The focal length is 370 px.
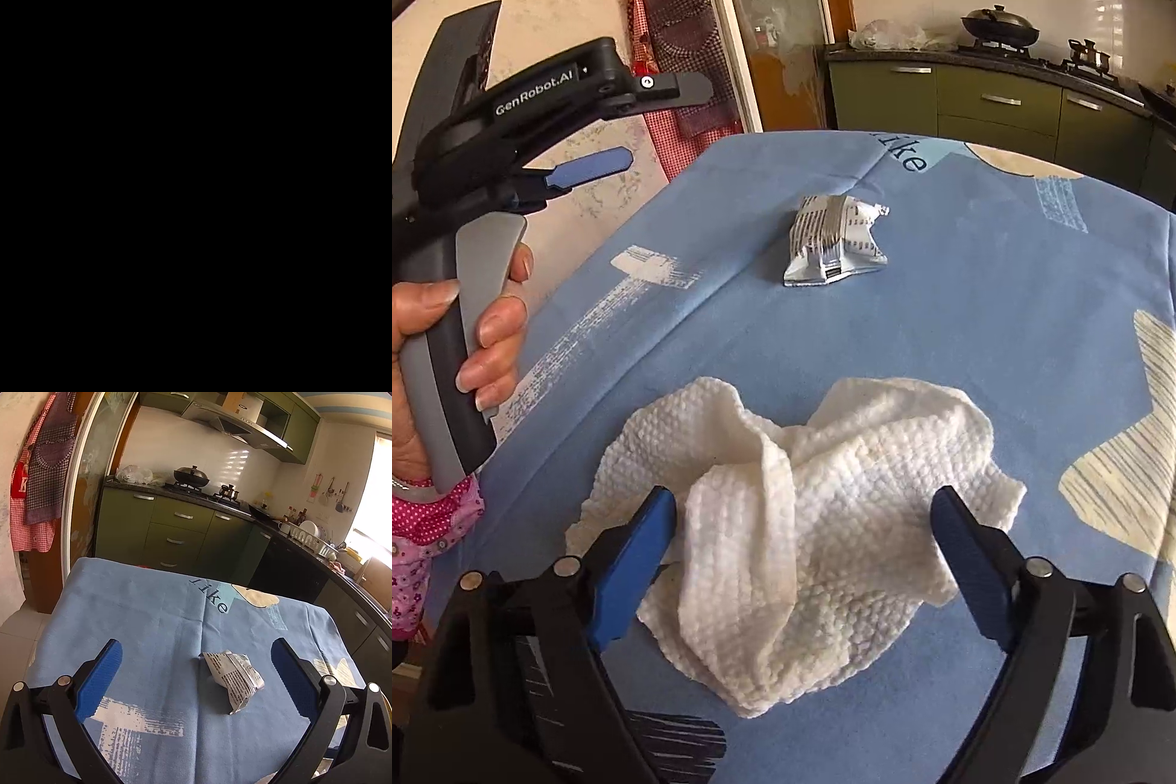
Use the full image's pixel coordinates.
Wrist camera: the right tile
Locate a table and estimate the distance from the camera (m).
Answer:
[1017, 314], 0.162 m

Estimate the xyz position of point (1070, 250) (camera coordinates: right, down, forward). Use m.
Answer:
(0.195, -0.098, 0.184)

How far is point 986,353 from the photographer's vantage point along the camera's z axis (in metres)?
0.153

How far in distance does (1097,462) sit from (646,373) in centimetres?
22.0

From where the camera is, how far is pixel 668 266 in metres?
0.250

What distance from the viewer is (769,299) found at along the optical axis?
20.2 cm

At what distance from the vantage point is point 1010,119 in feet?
2.842

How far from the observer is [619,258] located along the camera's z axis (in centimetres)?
28.0

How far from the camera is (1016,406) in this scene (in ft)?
0.441

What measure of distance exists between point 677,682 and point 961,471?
12.4 centimetres

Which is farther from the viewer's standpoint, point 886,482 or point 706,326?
point 706,326

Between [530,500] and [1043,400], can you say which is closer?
[1043,400]

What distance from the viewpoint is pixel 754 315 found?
19.7 centimetres

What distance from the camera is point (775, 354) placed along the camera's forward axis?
0.177m

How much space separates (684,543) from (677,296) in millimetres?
159

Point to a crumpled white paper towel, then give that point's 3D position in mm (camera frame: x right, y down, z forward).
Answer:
(806,513), at (7, 37, 108)

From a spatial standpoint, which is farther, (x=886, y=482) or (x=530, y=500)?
(x=530, y=500)

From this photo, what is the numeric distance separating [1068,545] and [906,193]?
26.0 cm

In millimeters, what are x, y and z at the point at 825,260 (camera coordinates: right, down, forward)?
(22, -71, 192)
